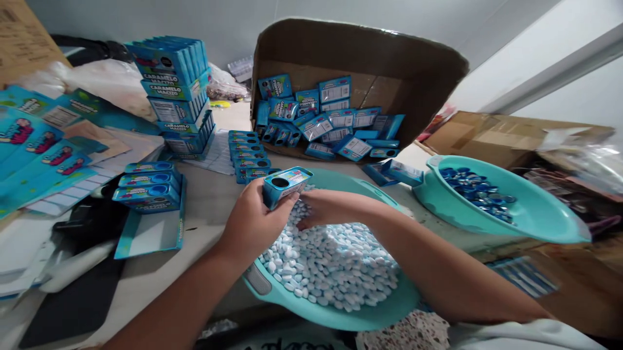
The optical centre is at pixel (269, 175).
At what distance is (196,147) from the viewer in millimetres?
413

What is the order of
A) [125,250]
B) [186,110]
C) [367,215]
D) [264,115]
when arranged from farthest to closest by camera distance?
[264,115]
[186,110]
[125,250]
[367,215]

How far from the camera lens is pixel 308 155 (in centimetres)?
50.4

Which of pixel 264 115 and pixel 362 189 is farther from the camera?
pixel 264 115

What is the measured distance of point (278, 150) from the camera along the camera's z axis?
0.504 metres

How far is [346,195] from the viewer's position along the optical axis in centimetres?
22.8

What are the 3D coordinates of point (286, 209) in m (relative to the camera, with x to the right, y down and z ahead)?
(0.022, 0.057, 0.198)

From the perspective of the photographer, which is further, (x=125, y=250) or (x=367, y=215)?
(x=125, y=250)

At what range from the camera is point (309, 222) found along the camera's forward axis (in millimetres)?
260

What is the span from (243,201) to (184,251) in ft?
0.706

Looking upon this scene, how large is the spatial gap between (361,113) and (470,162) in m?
0.389

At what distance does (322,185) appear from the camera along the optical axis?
1.243 feet

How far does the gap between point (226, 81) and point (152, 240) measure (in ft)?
2.686

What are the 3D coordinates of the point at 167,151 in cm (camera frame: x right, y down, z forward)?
(-27.5, -8.7, 41.8)

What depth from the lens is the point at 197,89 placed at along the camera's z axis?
34.3 centimetres

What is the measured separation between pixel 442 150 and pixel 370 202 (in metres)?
1.528

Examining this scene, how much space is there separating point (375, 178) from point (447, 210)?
0.188 metres

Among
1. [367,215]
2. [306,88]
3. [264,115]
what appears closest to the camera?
[367,215]

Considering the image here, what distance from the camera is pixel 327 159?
0.496 metres

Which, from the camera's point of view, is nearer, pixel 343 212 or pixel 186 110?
pixel 343 212

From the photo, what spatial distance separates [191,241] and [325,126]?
537 mm

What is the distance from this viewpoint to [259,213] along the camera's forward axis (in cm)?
17.9

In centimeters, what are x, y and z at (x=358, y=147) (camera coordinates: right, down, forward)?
(27.6, -11.5, 48.1)
